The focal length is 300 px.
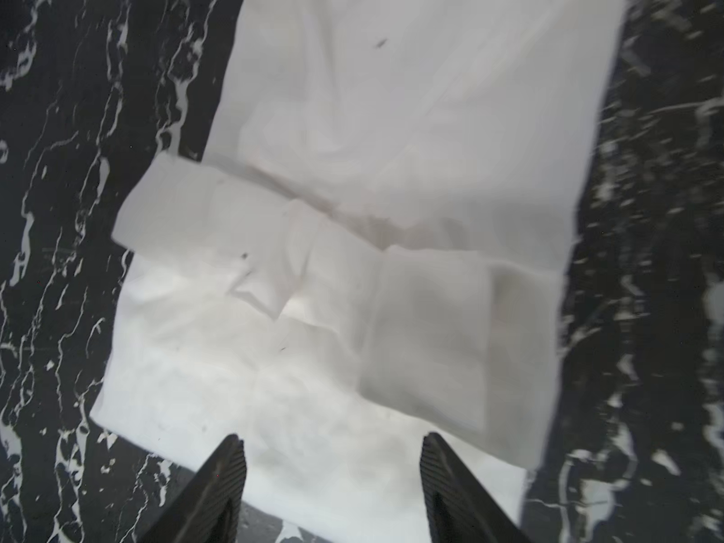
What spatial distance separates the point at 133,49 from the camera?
0.212 m

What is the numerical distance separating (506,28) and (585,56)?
0.045 m

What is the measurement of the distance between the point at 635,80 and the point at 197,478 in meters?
0.256

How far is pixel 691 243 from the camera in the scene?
0.169 m

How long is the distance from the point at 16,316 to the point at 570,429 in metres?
0.366

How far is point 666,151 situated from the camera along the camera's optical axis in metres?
0.174

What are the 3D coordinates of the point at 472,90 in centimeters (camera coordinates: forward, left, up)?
(18.0, -6.2, 9.6)

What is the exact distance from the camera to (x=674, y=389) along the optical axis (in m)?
0.163

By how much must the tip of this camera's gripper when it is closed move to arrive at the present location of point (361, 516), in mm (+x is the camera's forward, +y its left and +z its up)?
(67, -8, -70)

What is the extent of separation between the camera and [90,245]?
0.654 feet

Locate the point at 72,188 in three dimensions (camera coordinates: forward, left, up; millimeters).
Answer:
(206, 215, 58)

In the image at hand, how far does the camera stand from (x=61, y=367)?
7.59 inches

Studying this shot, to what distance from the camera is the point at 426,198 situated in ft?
0.577

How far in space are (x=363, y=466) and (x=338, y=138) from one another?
0.174 meters

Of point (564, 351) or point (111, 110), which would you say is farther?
point (111, 110)

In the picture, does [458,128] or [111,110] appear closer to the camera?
[458,128]

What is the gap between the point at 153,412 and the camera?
179 millimetres

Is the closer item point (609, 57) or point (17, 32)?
point (609, 57)

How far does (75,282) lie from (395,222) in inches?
8.92

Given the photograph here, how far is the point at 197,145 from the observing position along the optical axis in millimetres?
198

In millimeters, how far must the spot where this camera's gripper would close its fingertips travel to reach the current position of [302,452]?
84

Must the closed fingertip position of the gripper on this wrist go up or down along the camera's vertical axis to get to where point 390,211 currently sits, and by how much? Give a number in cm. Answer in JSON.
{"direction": "up", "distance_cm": 8.4}

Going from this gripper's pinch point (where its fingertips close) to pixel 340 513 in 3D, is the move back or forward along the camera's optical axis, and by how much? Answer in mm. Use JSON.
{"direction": "forward", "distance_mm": 68}

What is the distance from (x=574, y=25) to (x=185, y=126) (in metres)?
0.242

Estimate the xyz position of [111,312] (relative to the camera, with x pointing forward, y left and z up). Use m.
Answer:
(0.192, 0.172, -0.026)
